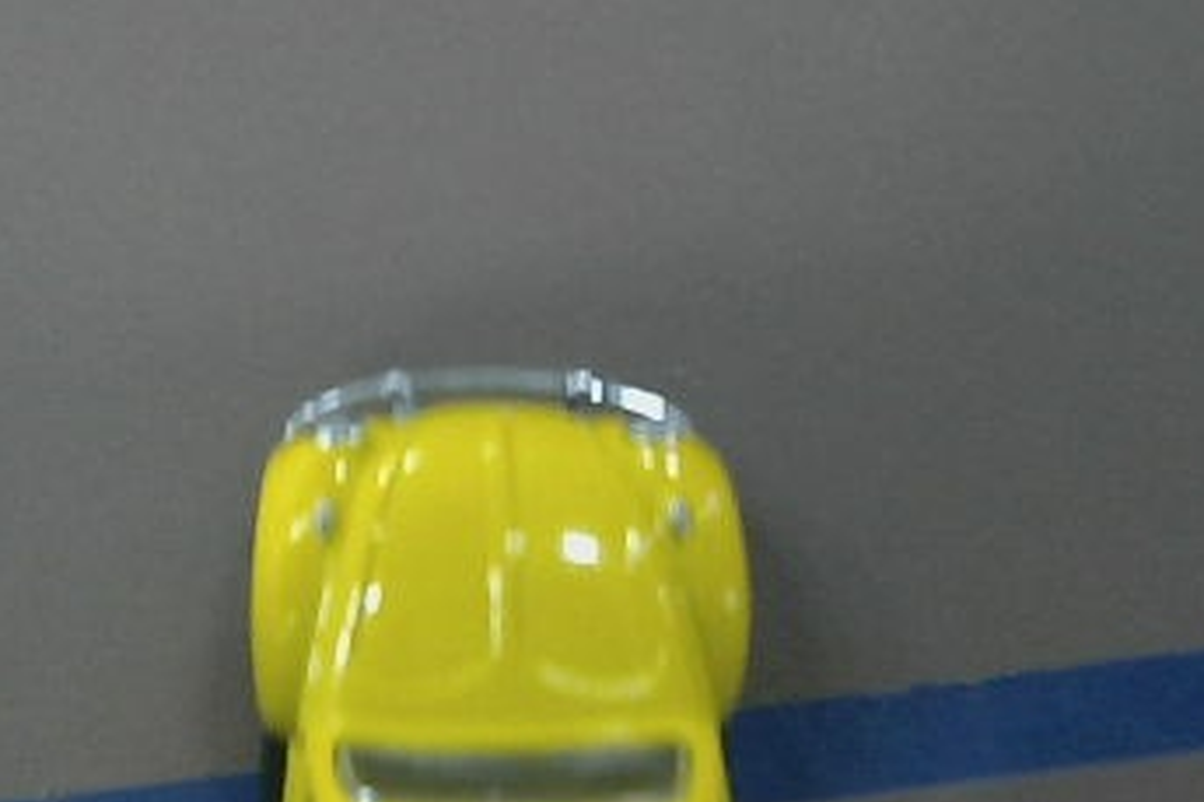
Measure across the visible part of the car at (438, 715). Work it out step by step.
Physical size ≈ 4.1 cm
Endpoints: (263, 720), (728, 709)
Size in the image = √((728 − 263)² + (720 − 709)²) = 465 px
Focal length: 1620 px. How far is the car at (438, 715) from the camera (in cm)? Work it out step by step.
Depth = focal length × physical size ÷ size in the image = 1620 × 4.1 ÷ 465 = 14.3 cm
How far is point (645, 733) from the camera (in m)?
0.133
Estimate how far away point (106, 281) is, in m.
0.184
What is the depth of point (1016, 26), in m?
0.198
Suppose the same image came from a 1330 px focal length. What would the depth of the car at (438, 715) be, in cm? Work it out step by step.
Depth = focal length × physical size ÷ size in the image = 1330 × 4.1 ÷ 465 = 11.7 cm
